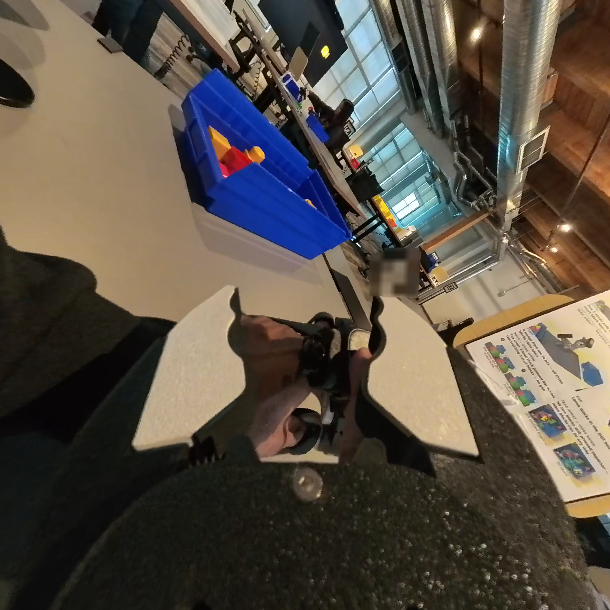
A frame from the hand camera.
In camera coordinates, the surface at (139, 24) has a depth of 114.9 cm.
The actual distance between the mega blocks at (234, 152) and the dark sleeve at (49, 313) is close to 42.7 cm.
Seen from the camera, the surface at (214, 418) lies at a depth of 6.4 cm.
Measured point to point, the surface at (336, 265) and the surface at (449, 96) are 633.9 cm apart.
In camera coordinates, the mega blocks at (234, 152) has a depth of 43.7 cm.
